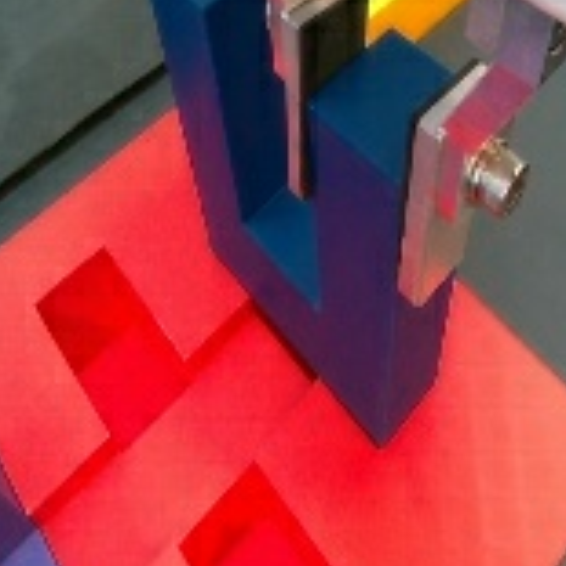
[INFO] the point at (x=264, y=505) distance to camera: 22.9 cm
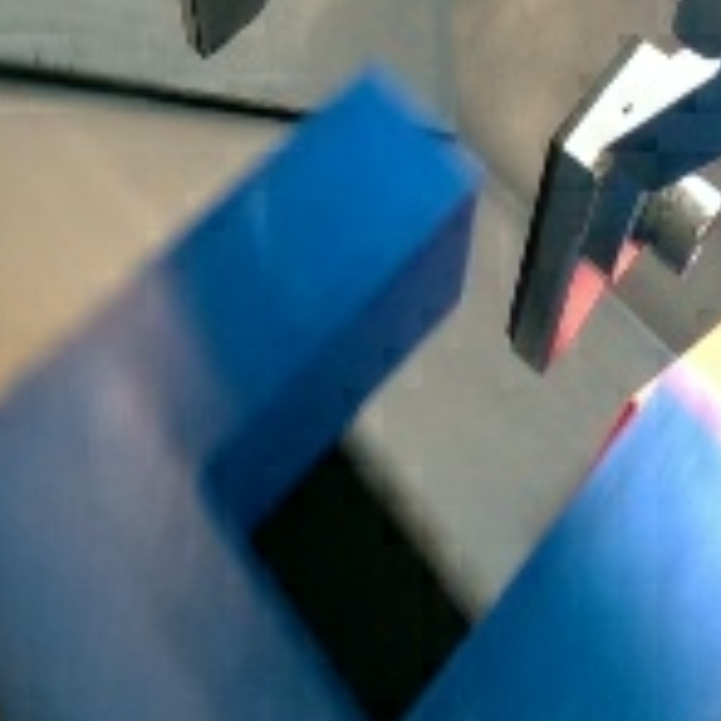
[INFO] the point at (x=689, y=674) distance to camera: 10.4 cm
